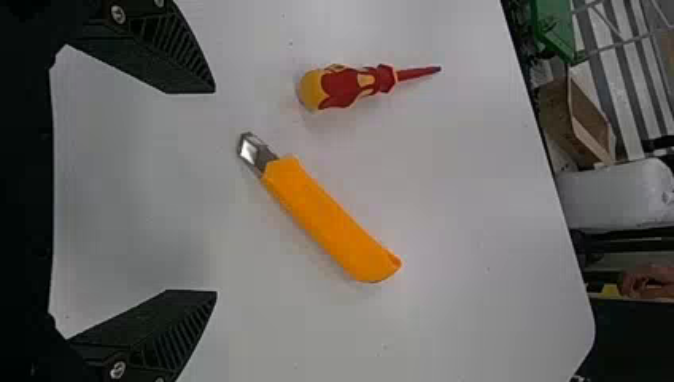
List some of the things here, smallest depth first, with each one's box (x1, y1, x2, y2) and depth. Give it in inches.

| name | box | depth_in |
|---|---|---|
| red yellow screwdriver | [299, 64, 442, 111] | 9.7 |
| orange utility knife | [238, 132, 402, 283] | 9.8 |
| white plastic container | [556, 159, 674, 232] | 71.3 |
| green plastic object | [531, 0, 587, 65] | 81.0 |
| cardboard box | [539, 76, 615, 167] | 84.4 |

